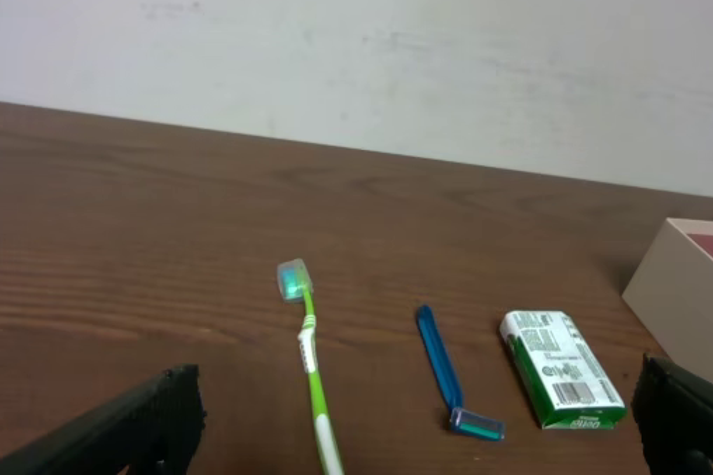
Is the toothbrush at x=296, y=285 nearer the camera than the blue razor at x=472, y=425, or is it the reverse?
blue razor
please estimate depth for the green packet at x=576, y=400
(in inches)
11.2
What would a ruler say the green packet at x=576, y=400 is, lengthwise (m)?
0.087
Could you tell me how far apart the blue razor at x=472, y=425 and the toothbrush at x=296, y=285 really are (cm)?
16.2
